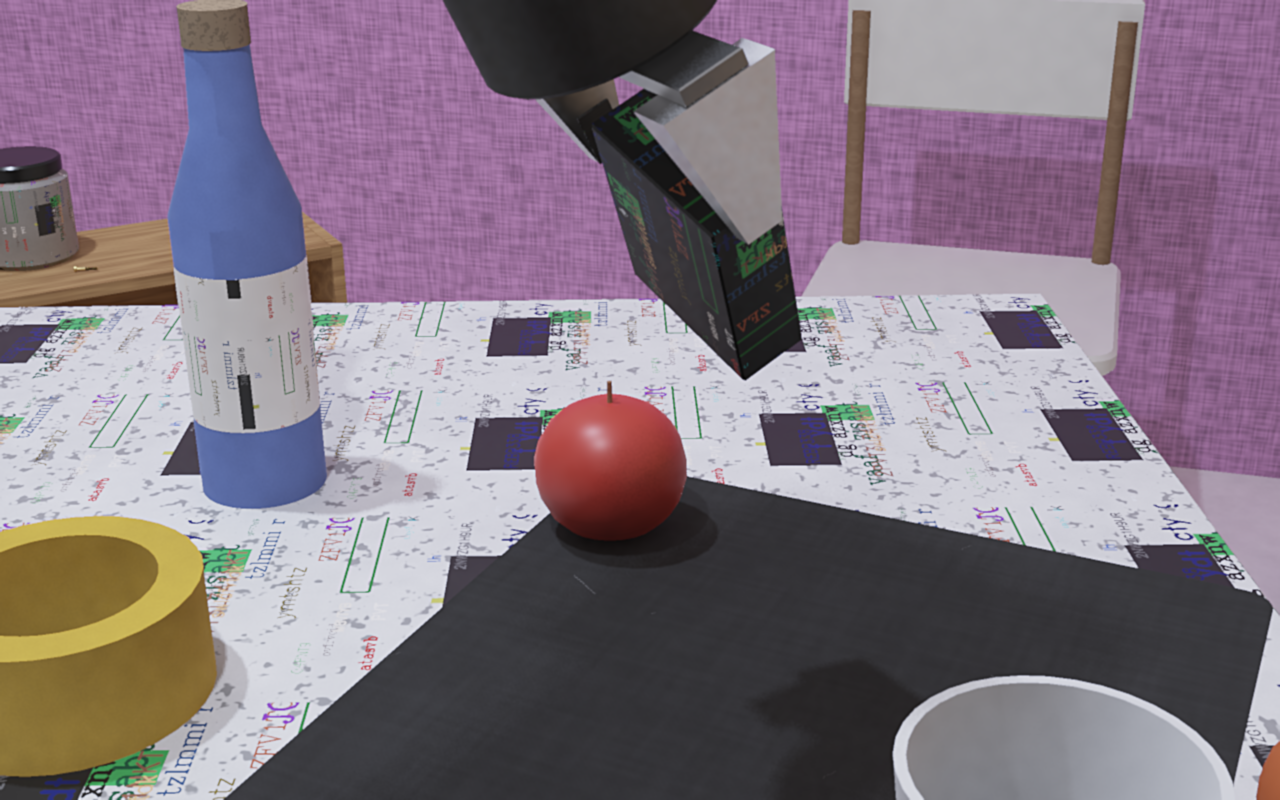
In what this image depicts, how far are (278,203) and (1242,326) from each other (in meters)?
2.30

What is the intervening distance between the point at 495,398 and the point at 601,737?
32.2 centimetres

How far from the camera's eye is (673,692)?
0.62 metres

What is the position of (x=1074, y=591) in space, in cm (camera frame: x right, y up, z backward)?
(18.6, -8.2, -68.6)

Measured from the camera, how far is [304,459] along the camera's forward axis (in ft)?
2.51

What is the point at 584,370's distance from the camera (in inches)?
36.09

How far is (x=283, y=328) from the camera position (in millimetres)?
734

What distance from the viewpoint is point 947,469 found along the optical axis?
31.33 inches

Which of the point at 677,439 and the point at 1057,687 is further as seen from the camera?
the point at 677,439

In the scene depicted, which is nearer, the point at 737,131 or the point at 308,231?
the point at 737,131

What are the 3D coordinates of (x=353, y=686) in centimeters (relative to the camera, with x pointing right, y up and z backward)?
(-11.1, -11.1, -62.3)

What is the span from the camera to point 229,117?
702mm

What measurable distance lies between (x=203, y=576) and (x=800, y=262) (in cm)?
232.1

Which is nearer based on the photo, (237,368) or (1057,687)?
(1057,687)

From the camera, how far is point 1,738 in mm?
566

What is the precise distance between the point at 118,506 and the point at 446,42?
224.2 centimetres

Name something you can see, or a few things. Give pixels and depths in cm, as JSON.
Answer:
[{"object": "box", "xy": [697, 249], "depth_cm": 50.2}]

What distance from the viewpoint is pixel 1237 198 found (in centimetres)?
261.4
